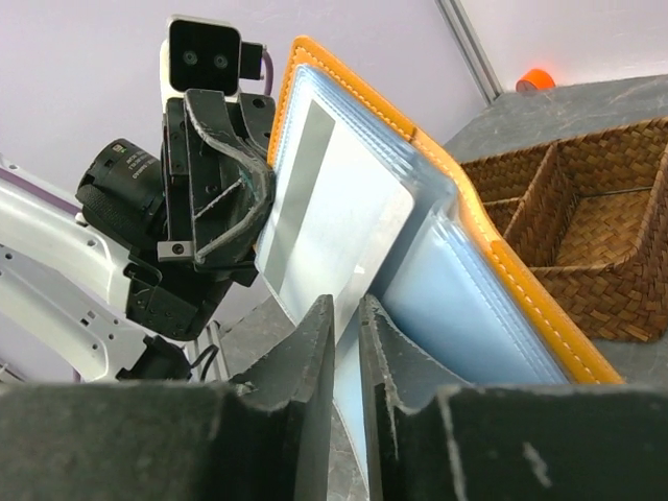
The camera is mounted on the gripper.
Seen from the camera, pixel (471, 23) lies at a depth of 847 millimetres.
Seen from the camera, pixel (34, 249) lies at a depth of 373 millimetres.
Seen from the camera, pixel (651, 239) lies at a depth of 307 millimetres.
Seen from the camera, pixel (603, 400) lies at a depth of 32 millimetres.
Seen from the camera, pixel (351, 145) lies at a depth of 131 millimetres.
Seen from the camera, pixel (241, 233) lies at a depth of 203 millimetres.
